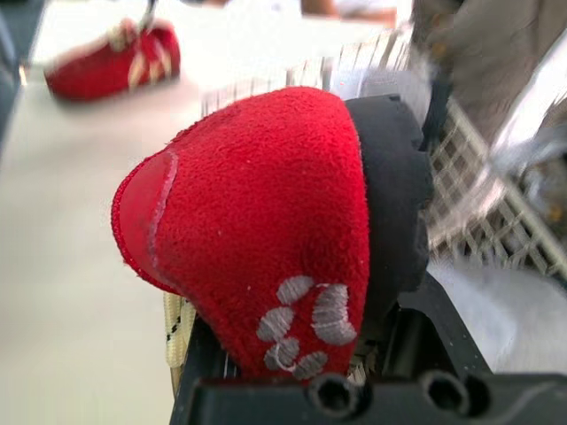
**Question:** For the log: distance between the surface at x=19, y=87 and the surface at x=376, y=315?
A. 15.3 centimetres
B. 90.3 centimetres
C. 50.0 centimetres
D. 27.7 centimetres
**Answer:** C. 50.0 centimetres

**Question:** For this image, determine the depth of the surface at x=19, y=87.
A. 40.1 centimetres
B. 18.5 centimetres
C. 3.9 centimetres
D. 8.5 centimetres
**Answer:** A. 40.1 centimetres

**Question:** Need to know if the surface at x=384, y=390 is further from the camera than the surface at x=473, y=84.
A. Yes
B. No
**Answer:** B. No

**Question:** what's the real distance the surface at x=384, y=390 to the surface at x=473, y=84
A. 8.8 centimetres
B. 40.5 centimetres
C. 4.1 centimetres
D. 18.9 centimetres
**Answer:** D. 18.9 centimetres

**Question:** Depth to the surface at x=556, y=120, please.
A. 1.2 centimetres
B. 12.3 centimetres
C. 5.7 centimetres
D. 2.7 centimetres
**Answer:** B. 12.3 centimetres

